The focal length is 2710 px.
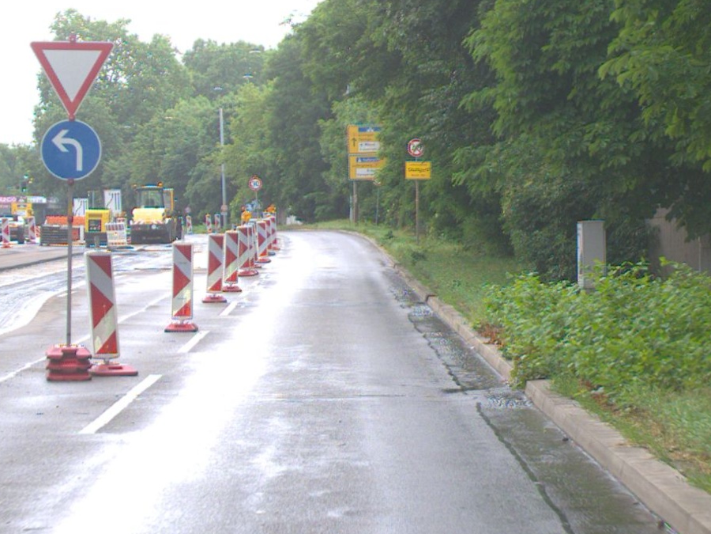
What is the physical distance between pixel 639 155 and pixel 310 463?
22562 mm

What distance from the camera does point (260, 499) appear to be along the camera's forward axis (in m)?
14.9

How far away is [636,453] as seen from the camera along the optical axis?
16.7m

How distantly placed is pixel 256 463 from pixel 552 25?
79.4 ft

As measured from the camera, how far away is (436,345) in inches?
1282

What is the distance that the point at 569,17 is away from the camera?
132 feet

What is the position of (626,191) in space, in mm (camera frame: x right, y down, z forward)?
(4616, -1282, 46000)

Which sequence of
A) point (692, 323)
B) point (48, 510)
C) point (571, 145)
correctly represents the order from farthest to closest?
point (571, 145)
point (692, 323)
point (48, 510)

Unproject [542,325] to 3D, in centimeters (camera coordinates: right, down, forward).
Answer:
(209, 65, 3032)

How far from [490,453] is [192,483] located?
305cm

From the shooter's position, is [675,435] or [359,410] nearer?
[675,435]

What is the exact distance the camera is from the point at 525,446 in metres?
18.6

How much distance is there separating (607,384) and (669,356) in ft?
3.78

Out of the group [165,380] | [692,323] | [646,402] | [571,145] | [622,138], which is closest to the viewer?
[646,402]

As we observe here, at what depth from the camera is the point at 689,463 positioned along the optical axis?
51.8 ft

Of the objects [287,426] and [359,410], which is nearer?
[287,426]

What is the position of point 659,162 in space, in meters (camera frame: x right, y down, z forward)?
(4.45, -1.51, 39.63)

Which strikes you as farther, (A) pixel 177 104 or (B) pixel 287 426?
(A) pixel 177 104

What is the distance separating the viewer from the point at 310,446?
18.5 meters

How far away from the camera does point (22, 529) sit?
1336cm

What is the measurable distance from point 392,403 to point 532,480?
673 centimetres

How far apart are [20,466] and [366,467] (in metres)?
2.15

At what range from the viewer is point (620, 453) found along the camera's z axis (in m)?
17.4
